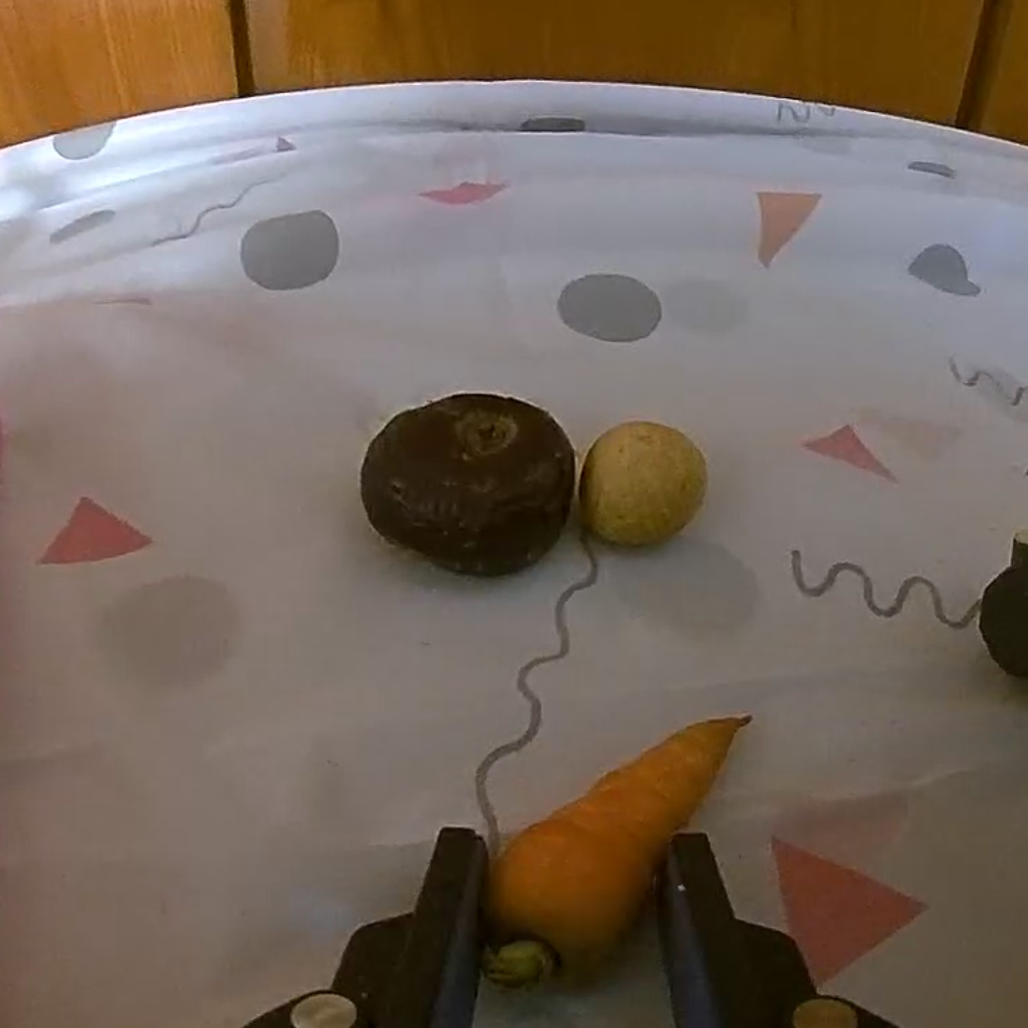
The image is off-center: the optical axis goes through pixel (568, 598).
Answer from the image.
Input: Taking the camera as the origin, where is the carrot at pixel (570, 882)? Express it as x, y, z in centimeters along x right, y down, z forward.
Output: (0.1, 3.2, 10.7)
